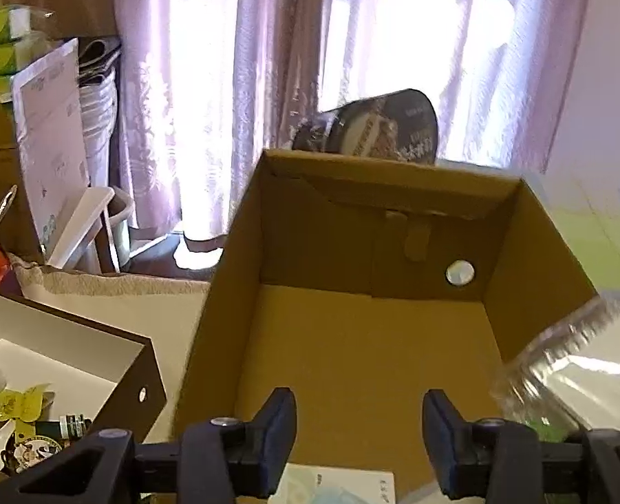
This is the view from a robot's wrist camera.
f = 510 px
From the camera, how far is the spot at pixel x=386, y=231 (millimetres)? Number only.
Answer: 411
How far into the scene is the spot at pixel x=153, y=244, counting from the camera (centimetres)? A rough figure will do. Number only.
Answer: 171
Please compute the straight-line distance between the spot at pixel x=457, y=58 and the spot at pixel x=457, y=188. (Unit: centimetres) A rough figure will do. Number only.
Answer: 120
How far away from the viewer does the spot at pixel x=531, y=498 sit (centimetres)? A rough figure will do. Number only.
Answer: 7
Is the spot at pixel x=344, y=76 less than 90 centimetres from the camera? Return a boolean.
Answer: False
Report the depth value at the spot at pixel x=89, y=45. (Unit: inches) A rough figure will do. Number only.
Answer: 48
